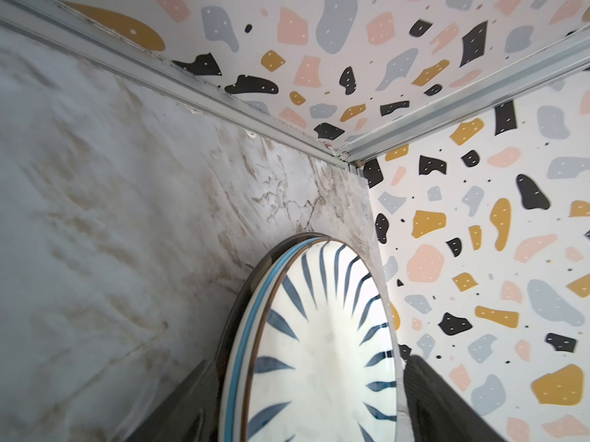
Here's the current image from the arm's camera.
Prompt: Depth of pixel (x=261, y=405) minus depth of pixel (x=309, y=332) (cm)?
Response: -4.8 cm

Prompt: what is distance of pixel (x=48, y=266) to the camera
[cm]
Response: 10.6 cm

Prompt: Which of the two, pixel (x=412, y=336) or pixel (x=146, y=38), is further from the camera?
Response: Pixel (x=412, y=336)

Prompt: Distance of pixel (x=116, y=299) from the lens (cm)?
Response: 12.0 cm

